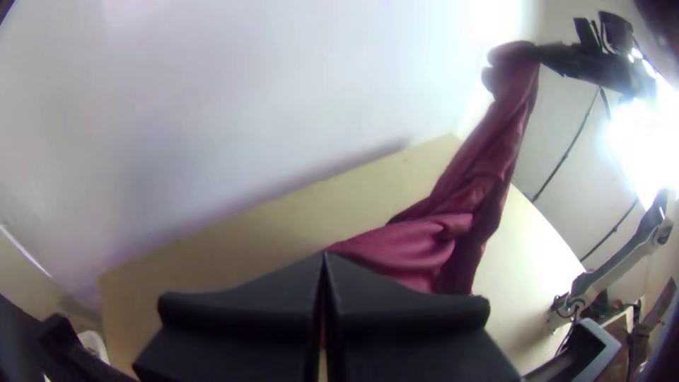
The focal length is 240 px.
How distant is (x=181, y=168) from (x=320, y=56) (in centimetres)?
41.6

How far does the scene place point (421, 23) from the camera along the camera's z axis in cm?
53.6

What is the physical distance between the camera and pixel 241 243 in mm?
495

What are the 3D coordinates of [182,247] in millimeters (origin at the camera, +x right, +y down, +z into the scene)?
(-318, 117, 479)

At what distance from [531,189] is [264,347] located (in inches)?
93.08

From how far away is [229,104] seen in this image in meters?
0.468

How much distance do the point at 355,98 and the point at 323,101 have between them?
0.336 ft

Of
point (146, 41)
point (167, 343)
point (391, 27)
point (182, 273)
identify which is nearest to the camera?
point (167, 343)

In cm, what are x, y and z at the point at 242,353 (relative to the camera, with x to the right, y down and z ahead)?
(-1.4, 2.9, 3.6)

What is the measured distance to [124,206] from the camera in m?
0.464

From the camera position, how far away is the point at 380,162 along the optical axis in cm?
67.3

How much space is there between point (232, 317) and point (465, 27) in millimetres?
1003

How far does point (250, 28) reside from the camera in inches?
14.64

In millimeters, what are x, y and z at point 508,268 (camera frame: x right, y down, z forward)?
(451, 176, 446)

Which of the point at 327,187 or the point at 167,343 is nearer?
the point at 167,343

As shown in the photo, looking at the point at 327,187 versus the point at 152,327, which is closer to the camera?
the point at 152,327

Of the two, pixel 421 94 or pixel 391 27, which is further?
pixel 421 94

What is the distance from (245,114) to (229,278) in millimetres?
352

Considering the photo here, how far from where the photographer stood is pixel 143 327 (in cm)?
34.4

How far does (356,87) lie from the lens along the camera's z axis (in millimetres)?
610

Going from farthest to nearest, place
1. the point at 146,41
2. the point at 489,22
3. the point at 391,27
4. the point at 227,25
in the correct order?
the point at 489,22, the point at 391,27, the point at 227,25, the point at 146,41

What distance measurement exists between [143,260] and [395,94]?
83.9 cm

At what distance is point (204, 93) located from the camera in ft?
1.377
